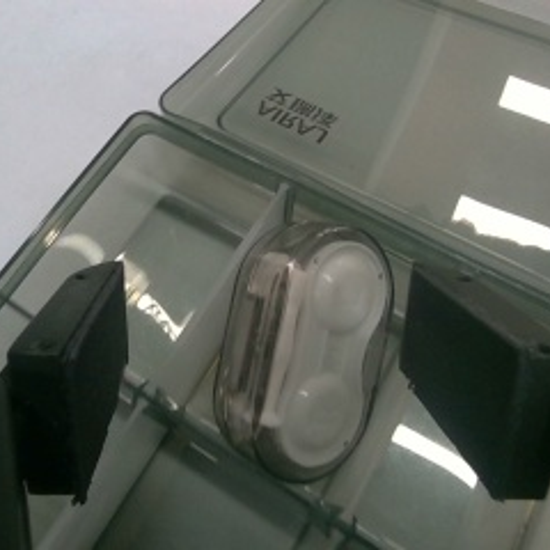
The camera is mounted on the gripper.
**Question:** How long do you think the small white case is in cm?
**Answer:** about 6.0 cm

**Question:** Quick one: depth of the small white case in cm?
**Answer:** about 11.8 cm

